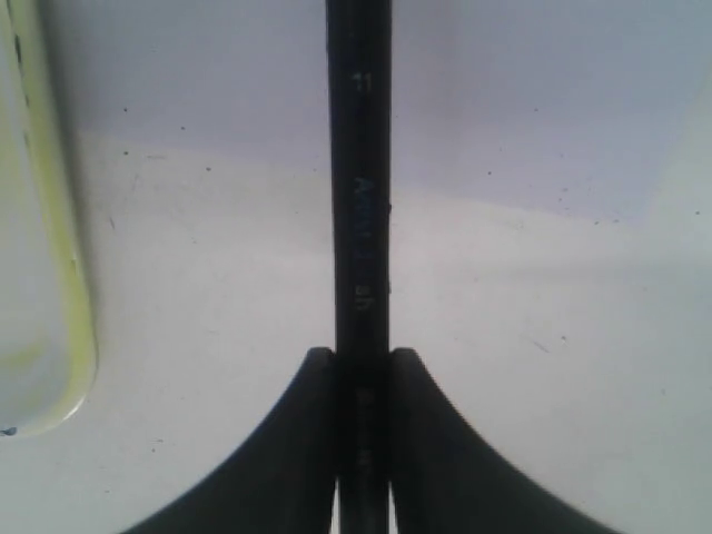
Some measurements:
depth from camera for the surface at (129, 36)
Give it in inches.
5.5
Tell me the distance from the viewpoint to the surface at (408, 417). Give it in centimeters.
8.8
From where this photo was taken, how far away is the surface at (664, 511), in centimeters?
20.3
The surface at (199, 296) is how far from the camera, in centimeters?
16.5
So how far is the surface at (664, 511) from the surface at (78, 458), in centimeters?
20.9
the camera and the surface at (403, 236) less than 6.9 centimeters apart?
nope
